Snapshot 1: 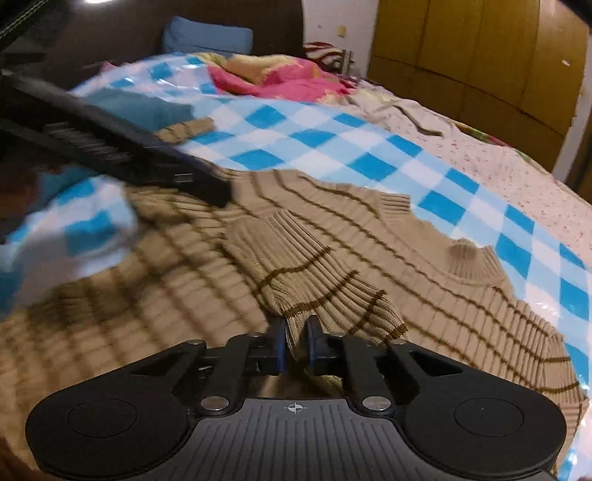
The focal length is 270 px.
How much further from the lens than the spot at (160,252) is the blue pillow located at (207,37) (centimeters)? 54.6 centimetres
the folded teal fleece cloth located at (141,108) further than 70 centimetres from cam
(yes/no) no
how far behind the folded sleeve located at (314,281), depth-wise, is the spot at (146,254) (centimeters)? 2.6 centimetres
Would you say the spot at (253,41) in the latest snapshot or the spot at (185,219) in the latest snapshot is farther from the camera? the spot at (253,41) in the latest snapshot
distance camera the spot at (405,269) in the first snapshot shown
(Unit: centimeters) 21.3 centimetres
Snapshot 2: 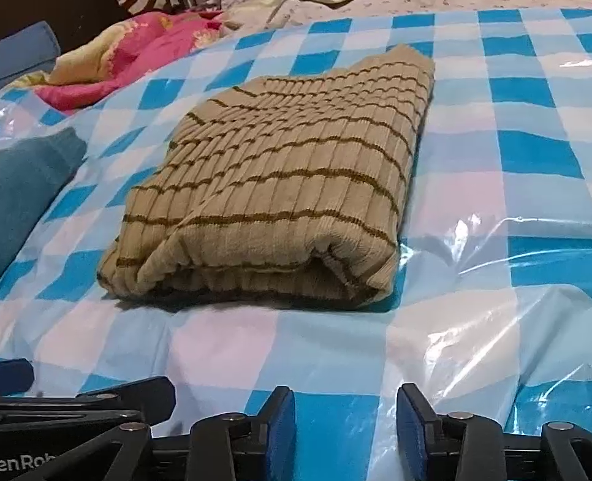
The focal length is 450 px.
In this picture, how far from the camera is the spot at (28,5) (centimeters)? 104.8 centimetres
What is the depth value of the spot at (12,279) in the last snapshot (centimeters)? 36.6 centimetres
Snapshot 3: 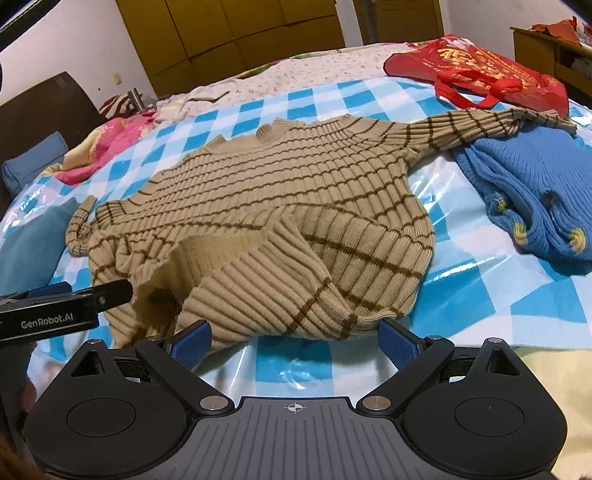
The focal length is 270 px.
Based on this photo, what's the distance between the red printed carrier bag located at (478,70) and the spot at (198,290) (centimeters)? 65.0 centimetres
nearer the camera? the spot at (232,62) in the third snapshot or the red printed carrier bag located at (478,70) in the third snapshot the red printed carrier bag located at (478,70) in the third snapshot
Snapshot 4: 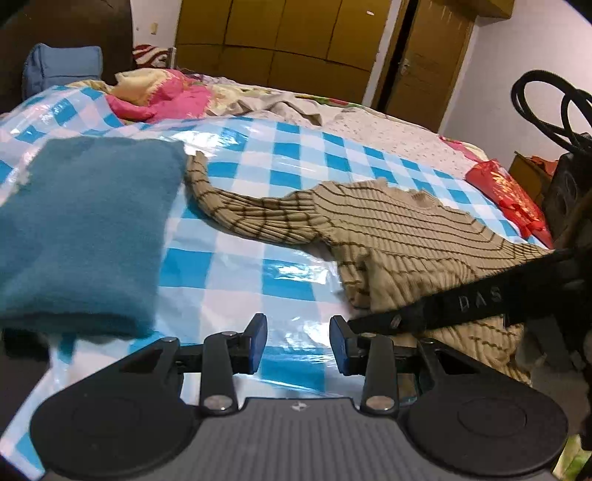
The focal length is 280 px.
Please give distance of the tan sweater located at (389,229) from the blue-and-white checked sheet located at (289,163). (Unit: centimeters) 22.8 centimetres
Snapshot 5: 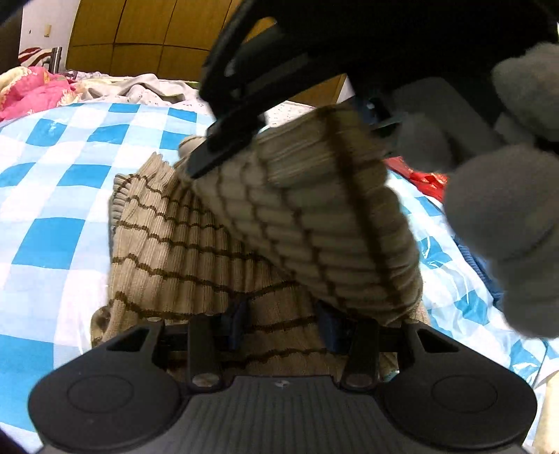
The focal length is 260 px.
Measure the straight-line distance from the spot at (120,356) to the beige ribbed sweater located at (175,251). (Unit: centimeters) 10.4 centimetres
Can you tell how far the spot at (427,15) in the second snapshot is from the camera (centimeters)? 53.9 centimetres
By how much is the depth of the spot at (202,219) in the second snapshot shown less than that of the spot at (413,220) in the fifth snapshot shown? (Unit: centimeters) 15.7 centimetres
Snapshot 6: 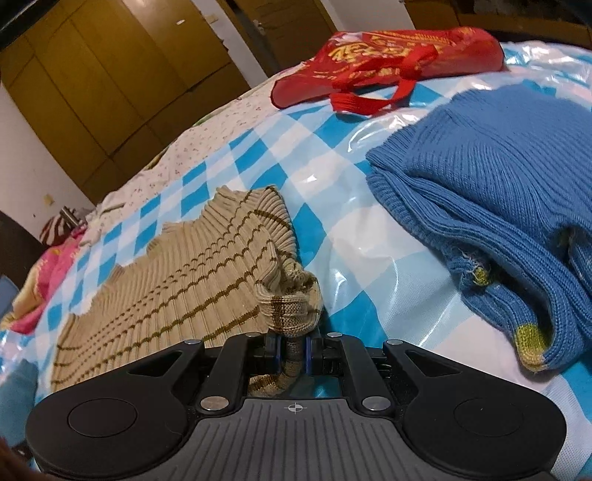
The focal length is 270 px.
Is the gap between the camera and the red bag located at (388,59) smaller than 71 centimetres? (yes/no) yes
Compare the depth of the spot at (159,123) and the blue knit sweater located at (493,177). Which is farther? the spot at (159,123)
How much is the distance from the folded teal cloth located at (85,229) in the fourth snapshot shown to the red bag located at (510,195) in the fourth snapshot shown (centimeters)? 99.7 centimetres
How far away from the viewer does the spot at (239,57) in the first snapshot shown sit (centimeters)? 64.9 centimetres
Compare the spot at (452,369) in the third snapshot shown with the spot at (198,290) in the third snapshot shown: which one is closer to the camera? the spot at (452,369) in the third snapshot shown
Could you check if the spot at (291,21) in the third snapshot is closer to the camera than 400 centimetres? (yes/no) yes
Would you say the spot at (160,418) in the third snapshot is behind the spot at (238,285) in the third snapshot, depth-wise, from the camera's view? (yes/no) no
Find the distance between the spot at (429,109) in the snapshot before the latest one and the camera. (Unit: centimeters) 6.2 centimetres
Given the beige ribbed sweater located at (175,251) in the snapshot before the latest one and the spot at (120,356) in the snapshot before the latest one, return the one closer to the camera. the spot at (120,356) in the snapshot before the latest one
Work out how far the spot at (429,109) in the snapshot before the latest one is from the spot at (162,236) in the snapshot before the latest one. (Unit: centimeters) 16.6 centimetres
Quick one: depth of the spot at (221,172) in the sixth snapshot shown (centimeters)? 41.5 centimetres
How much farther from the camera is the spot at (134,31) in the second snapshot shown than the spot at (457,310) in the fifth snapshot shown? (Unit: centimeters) 63.1 centimetres
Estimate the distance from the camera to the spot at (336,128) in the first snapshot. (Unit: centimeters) 42.1 centimetres
